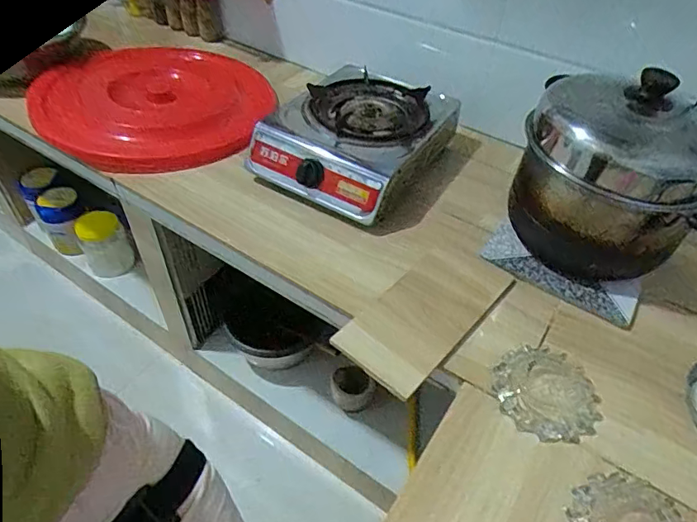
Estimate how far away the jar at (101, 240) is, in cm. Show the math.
Edge pixels: (92, 210), (119, 276)
Real size ≈ 20.2 cm
Size in the image = sqrt((119 - 92)^2 + (276 - 210)^2) = 71 px
Focal length ≈ 490 px
Distance = focal length * real size / size in the image = 490 * 20.2 / 71 = 139.4 cm
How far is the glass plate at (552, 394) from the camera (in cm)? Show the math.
Edge pixels: (490, 394), (597, 394)
Real size ≈ 13.9 cm
Size in the image = 597 - 490 = 107 px
Distance = focal length * real size / size in the image = 490 * 13.9 / 107 = 63.7 cm
